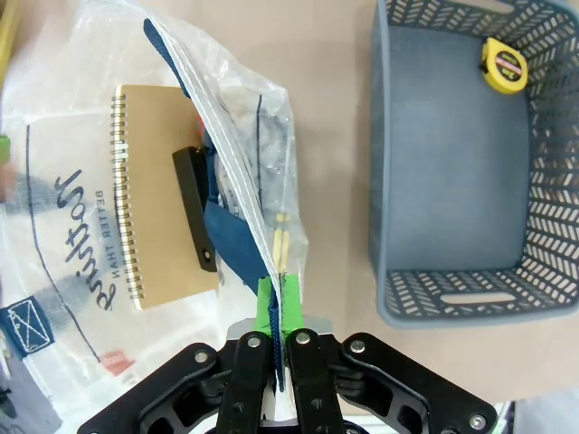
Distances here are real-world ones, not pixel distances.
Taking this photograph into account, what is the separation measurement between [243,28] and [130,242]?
0.883 feet

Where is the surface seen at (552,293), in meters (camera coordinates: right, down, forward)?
(0.275, 0.074, 0.260)

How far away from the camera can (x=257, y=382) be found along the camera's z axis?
82mm

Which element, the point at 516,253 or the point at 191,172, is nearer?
the point at 191,172

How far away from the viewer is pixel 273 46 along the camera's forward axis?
335 millimetres

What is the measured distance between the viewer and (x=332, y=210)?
0.357 m

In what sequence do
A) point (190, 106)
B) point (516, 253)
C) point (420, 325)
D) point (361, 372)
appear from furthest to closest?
1. point (516, 253)
2. point (190, 106)
3. point (420, 325)
4. point (361, 372)

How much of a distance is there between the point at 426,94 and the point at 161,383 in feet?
1.199

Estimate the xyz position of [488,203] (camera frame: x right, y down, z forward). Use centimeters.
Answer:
(23.4, -2.3, 33.9)

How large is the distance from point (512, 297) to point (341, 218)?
20.3cm

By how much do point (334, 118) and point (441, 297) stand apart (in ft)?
0.705

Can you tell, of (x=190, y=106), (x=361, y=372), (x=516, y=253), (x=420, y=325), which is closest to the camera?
(x=361, y=372)

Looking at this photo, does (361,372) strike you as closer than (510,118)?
Yes

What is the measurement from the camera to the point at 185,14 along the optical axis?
1.111 feet

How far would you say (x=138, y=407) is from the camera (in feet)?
0.240

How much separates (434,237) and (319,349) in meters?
0.300

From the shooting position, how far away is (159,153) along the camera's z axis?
27.6cm

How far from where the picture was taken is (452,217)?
346 millimetres

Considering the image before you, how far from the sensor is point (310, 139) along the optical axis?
0.348 m

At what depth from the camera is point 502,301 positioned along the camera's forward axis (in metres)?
0.262

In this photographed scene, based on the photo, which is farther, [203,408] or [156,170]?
[156,170]

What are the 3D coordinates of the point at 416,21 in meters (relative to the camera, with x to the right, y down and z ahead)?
(0.140, -0.224, 0.296)

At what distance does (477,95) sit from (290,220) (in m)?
0.265
